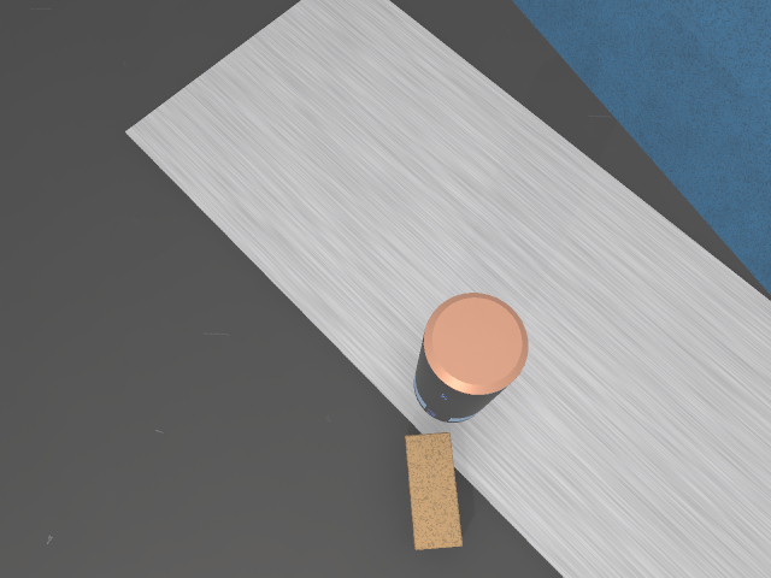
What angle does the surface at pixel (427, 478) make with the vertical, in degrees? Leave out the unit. 90
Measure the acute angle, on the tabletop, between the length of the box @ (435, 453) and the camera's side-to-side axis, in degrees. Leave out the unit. 86
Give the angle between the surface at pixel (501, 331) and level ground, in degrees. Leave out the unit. 0
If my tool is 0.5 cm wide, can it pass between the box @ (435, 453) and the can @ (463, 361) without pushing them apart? Yes.
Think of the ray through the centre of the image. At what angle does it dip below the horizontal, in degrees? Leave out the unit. 71
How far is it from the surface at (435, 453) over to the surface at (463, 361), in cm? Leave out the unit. 12.4
